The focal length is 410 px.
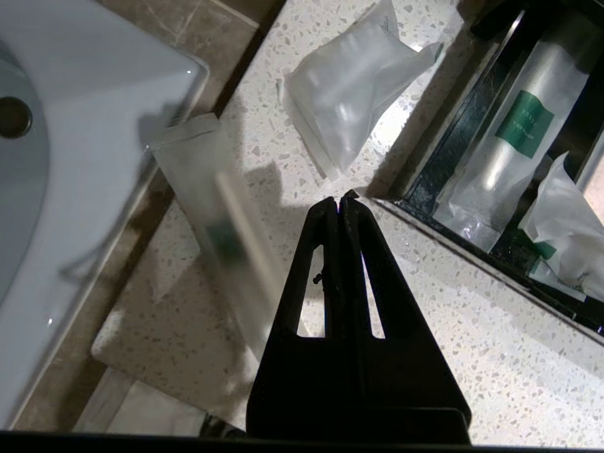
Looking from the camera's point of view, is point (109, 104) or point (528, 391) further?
point (109, 104)

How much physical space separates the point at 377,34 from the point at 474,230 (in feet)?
0.400

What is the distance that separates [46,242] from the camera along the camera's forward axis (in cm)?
44.8

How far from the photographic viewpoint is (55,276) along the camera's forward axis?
17.71 inches

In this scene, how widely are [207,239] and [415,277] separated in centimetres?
12.9

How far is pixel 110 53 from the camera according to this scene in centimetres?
44.8

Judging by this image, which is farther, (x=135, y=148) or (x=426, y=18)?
(x=135, y=148)

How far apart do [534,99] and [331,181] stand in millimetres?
120

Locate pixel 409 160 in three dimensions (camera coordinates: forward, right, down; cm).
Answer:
(24.3, 6.4, -3.9)

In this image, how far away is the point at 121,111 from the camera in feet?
1.477

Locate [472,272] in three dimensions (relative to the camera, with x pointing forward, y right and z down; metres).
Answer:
(0.258, 0.108, 0.029)

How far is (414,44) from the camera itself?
0.814 feet

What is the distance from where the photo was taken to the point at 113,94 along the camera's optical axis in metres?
0.449

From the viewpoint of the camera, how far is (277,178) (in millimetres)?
245

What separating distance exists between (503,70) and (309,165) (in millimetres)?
123

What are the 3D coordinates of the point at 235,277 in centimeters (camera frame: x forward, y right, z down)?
(24.5, -4.0, 3.0)

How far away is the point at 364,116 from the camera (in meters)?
0.231

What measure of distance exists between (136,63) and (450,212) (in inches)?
15.01

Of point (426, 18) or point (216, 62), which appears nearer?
point (426, 18)

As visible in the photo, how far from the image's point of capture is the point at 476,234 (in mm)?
238

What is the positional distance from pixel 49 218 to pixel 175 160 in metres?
0.300
